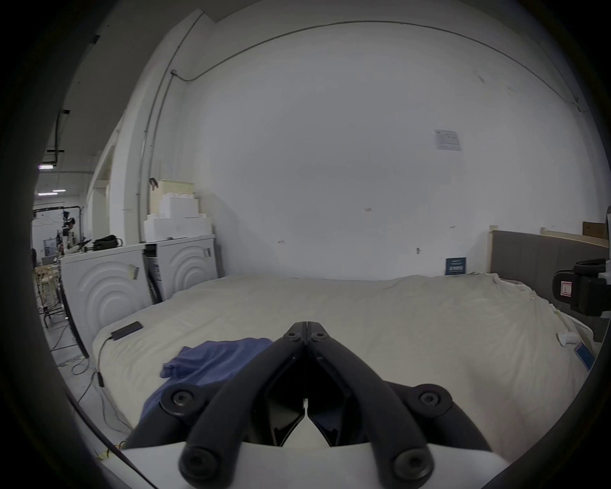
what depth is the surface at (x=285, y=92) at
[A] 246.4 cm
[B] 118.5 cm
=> [B] 118.5 cm
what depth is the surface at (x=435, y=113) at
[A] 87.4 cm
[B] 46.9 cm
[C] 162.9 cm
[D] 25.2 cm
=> [A] 87.4 cm
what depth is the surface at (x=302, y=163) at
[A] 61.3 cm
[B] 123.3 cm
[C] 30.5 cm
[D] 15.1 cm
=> [B] 123.3 cm
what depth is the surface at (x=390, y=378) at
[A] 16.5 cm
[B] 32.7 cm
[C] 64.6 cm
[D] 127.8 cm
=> [B] 32.7 cm
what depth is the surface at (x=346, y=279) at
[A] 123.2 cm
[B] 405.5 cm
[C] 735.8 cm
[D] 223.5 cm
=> [A] 123.2 cm
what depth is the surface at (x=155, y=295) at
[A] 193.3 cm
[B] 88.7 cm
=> [B] 88.7 cm
